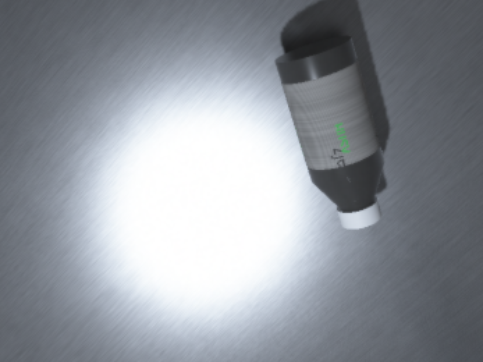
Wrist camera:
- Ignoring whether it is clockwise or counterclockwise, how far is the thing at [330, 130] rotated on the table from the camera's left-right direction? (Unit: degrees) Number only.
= 72
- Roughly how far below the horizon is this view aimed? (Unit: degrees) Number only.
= 71
